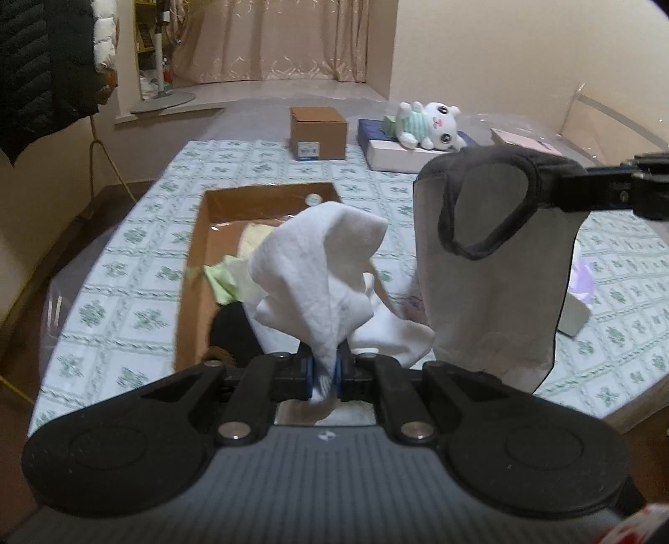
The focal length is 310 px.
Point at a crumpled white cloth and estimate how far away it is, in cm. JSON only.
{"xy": [317, 268], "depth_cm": 11.7}
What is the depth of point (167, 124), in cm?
136.6
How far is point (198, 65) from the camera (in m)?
1.770
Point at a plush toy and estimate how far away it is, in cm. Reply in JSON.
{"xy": [426, 125], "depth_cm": 66.1}
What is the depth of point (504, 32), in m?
1.110
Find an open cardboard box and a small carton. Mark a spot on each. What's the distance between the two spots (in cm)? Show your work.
Open cardboard box: at (196, 268), depth: about 37.0 cm
Small carton: at (318, 132), depth: about 69.0 cm
Difference across the image: about 34.8 cm
Depth difference = 69.0 - 37.0 = 32.0 cm
Total distance = sqrt(difference across the image^2 + depth difference^2) = sqrt(34.8^2 + 32.0^2) = 47.3 cm
